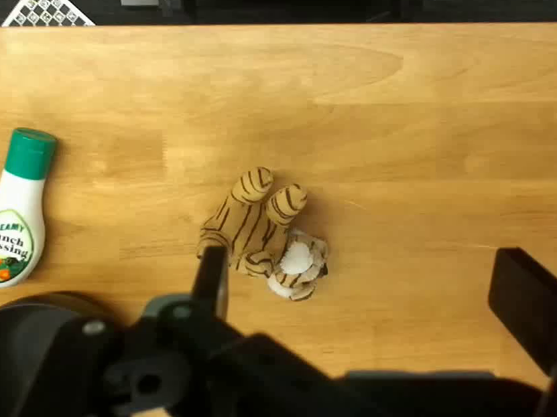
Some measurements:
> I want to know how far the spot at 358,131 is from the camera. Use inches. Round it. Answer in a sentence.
Along the camera's viewing axis, the spot at 358,131 is 19 inches out.
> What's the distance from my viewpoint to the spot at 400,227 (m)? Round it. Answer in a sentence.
From the lens, the spot at 400,227 is about 0.51 metres away.
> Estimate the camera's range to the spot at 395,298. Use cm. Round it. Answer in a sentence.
The z-distance from the camera to the spot at 395,298 is 53 centimetres.
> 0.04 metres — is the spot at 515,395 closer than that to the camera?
No
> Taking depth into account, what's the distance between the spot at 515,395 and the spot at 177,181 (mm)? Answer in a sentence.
The Euclidean distance from the spot at 515,395 to the spot at 177,181 measures 416 millimetres.
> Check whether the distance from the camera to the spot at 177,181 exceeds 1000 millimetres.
No
